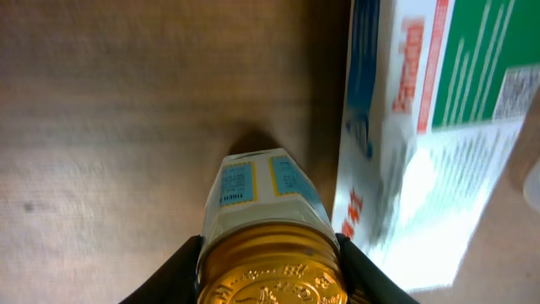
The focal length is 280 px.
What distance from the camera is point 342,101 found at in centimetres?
10.1

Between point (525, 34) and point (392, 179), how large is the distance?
48 millimetres

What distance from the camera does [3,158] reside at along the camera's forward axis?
95 mm

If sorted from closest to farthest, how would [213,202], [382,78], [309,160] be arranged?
[382,78] → [213,202] → [309,160]

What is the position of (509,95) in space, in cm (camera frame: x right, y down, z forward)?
(6.5, -1.6, 7.4)

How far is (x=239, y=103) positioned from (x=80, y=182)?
0.068 metres

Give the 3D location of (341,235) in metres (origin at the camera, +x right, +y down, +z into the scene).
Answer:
(0.024, 0.028, 0.092)

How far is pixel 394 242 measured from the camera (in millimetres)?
98

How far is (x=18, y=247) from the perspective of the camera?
11.4 centimetres

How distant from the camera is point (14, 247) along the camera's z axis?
114mm

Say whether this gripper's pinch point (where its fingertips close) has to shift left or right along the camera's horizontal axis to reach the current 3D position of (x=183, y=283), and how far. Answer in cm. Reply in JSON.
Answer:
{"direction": "left", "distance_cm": 2.1}

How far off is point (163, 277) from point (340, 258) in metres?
0.047

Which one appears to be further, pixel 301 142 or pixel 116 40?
pixel 301 142

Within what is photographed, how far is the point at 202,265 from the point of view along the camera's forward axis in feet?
0.239

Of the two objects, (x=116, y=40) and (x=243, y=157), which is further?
(x=243, y=157)

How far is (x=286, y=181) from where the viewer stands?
0.286 ft

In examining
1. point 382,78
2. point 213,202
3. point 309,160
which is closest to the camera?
point 382,78

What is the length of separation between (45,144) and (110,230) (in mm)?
43

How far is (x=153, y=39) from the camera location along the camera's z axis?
0.083 meters

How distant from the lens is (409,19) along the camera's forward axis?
6.1 centimetres

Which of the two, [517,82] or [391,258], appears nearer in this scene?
[517,82]

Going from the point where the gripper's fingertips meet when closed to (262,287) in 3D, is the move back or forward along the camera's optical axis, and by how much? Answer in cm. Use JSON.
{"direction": "back", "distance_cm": 2.6}

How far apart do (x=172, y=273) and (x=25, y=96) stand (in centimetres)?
7.4

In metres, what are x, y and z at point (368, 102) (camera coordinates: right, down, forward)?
(0.028, -0.014, 0.078)

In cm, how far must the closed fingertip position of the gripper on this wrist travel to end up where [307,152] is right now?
4.0

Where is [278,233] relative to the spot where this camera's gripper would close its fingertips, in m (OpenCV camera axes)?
(0.003, -0.013, -0.024)

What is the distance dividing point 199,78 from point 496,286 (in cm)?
22.5
